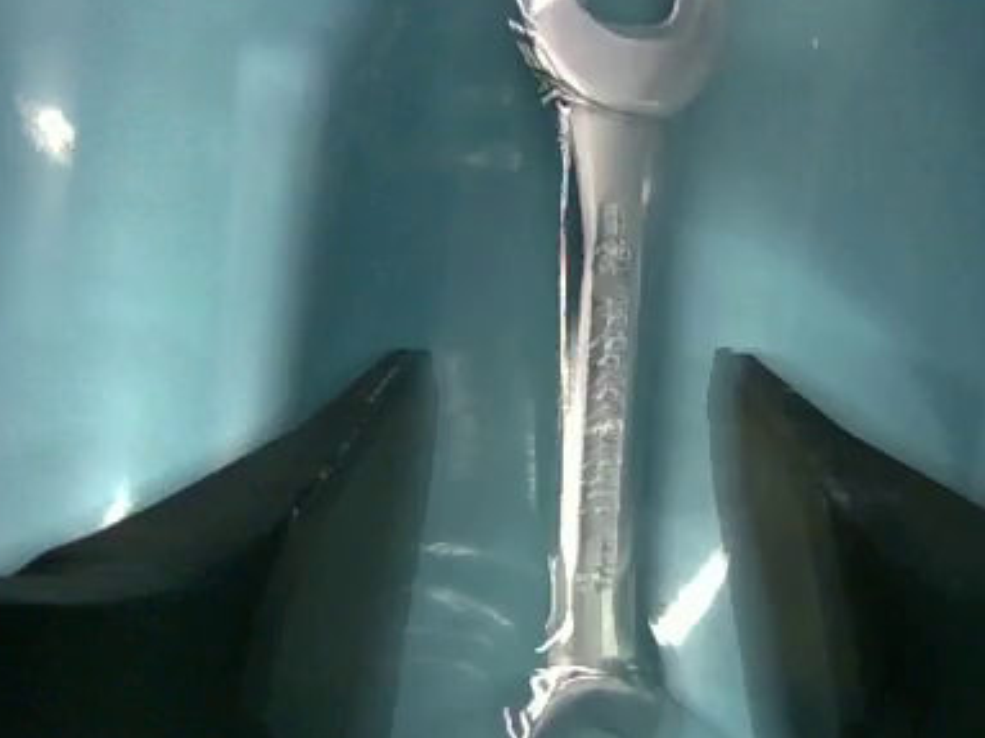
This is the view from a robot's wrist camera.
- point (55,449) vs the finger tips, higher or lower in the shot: lower
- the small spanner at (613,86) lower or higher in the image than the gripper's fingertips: higher
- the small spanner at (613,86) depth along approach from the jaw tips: 6 centimeters
